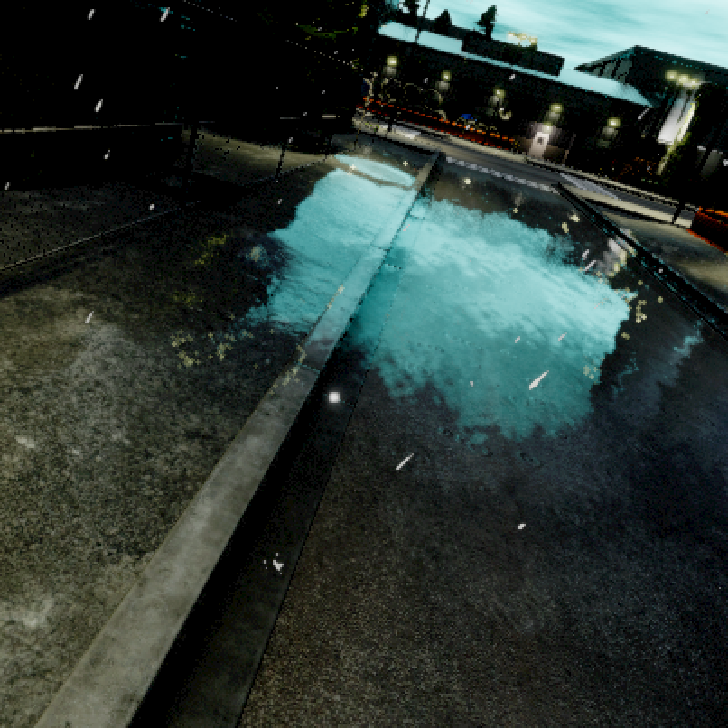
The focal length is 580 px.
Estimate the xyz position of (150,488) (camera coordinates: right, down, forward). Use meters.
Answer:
(-1.55, 0.88, 4.19)

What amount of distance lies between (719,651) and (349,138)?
26798 mm

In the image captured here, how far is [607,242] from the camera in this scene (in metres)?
20.2

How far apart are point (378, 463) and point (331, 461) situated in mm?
490

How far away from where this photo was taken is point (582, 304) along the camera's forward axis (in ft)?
38.5

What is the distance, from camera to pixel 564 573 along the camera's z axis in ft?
15.1

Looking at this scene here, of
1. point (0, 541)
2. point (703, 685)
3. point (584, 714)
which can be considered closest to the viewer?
point (0, 541)

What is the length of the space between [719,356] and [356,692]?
10.4 m

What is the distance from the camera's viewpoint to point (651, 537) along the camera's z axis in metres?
5.37

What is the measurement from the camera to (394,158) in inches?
1015

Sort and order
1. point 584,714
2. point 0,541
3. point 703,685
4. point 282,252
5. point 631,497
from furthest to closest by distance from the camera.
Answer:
1. point 282,252
2. point 631,497
3. point 703,685
4. point 584,714
5. point 0,541

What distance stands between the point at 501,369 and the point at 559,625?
388 centimetres

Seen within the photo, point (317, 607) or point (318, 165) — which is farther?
point (318, 165)

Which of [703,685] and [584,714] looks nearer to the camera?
[584,714]

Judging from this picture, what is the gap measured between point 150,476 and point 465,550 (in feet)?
7.73

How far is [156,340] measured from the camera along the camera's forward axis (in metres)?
5.60

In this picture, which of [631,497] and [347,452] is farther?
[631,497]

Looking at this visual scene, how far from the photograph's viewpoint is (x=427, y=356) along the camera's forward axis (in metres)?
7.27

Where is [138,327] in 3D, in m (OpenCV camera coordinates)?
(-2.27, -0.38, 5.61)

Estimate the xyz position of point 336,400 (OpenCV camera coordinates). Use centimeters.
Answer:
(-28, 31, 557)

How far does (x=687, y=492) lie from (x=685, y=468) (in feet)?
1.74

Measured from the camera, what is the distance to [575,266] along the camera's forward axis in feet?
49.1

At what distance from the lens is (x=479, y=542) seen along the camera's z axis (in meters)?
4.58
